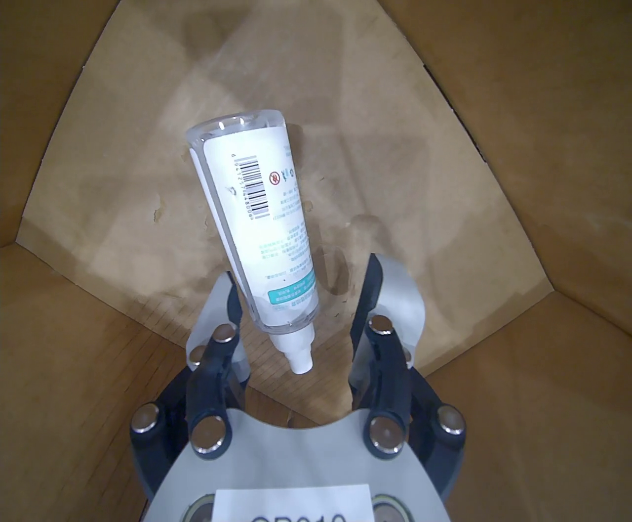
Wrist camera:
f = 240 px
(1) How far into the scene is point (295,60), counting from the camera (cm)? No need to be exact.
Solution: Around 10 centimetres
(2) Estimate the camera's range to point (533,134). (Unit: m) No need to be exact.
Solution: Around 0.08 metres
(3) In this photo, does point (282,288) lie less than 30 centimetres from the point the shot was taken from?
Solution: Yes
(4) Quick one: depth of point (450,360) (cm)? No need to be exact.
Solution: Around 19 centimetres
